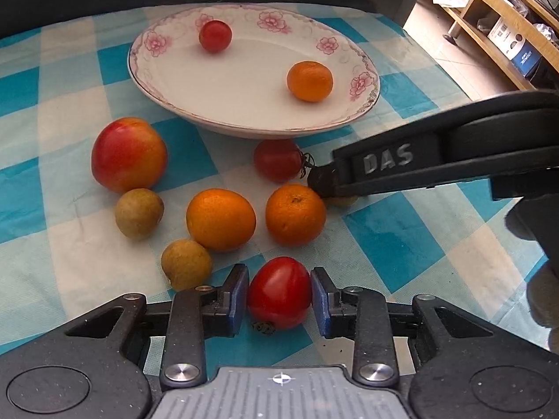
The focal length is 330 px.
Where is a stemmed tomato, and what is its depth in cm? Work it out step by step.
Location: (278, 160)
Edges: (253, 161), (302, 161)
Size in the image = 302 - 253 = 49 px
True size ≈ 2.9 cm
Depth = focal length × true size / size in the image = 330 × 2.9 / 49 = 19.5 cm
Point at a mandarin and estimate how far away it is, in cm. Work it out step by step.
Location: (310, 81)
Edges: (286, 81), (333, 81)
Size in the image = 333 - 286 = 47 px
True size ≈ 3.3 cm
Depth = focal length × true size / size in the image = 330 × 3.3 / 47 = 23.2 cm
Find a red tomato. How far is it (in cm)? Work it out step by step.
Location: (280, 285)
Edges: (269, 323), (294, 258)
Size in the image = √((294 - 269)² + (323 - 258)²) = 70 px
True size ≈ 3.1 cm
Depth = focal length × true size / size in the image = 330 × 3.1 / 70 = 14.6 cm
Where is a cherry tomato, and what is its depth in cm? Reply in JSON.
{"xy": [215, 36], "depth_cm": 23.5}
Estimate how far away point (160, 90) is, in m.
0.200
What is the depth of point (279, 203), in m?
0.169
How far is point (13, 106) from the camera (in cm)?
18.3
